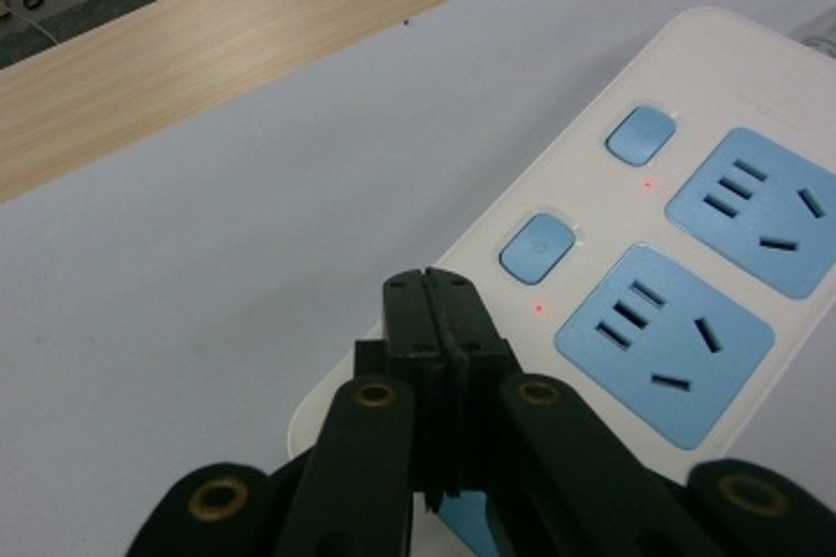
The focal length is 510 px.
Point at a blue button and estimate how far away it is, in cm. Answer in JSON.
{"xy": [535, 247], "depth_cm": 11.8}
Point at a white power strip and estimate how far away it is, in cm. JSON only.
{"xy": [693, 268], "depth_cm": 11.2}
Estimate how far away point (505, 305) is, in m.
0.114
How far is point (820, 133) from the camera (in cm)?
12.1
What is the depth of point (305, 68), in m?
0.186
